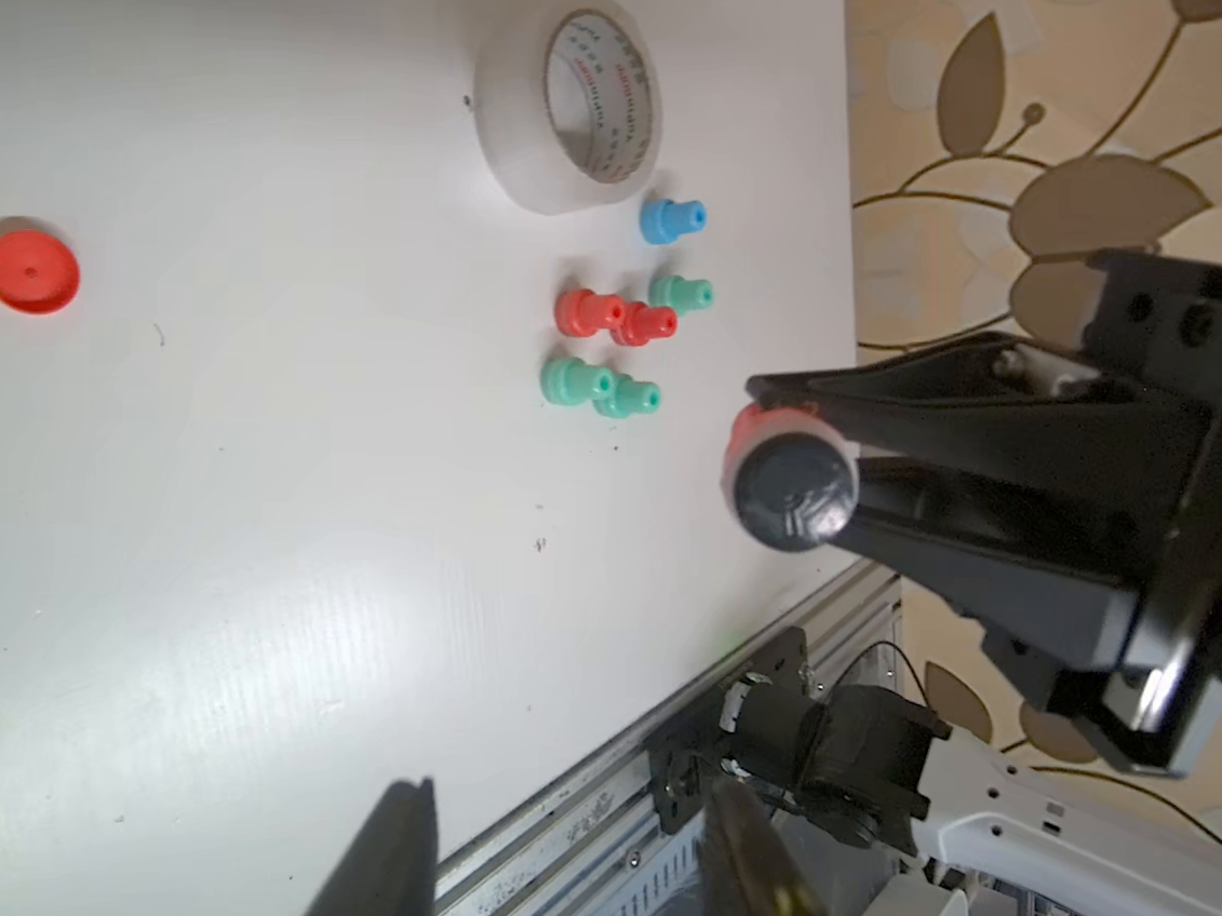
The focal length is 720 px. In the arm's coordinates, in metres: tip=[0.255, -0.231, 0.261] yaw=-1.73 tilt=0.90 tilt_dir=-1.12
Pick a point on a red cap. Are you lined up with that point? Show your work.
Red cap: pixel (29, 266)
Spot straight below the gripper: (92, 558)
Error right in the image ≈ -0.020 m
Error up in the image ≈ 0.097 m
Image right, in the arm's axes = (cos(yaw), sin(yaw)) = (cos(-1.73), sin(-1.73)) = (-0.159, -0.987)
Image up, in the arm's axes = (-sin(yaw), cos(yaw)) = (0.987, -0.159)
Move = error right × image right + error up × image up = -0.020 × (-0.159, -0.987) + 0.097 × (0.987, -0.159) = (0.099, 0.004) m
Goal = tip + move = (0.255, -0.231) + (0.099, 0.004) = (0.354, -0.227) m
Distance to move = √(0.099² + 0.004²) = 0.099 m
Lined up (within 0.02 m)? 0.099 ≥ 0.02, so no
